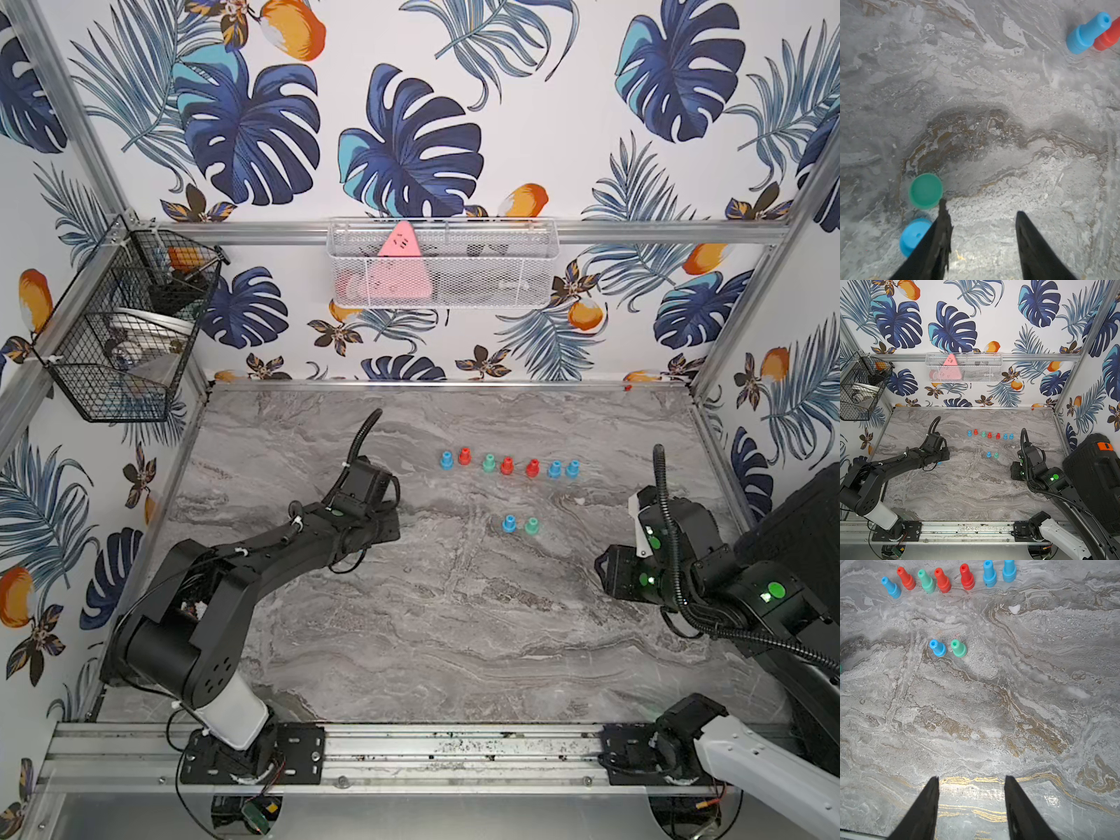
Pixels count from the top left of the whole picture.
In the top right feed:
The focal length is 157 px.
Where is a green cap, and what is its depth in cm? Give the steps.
Pixel: (925, 191)
Opposite edges: (911, 182), (940, 199)
Apparent size = √((940 - 911)² + (199 - 182)²) = 34 px
True size ≈ 2.6 cm
Depth = focal length × true size / apparent size = 157 × 2.6 / 34 = 12.0 cm
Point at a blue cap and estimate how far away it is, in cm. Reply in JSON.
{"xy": [914, 236], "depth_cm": 12.2}
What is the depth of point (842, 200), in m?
0.12
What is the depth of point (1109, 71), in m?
0.20
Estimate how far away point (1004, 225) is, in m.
0.15
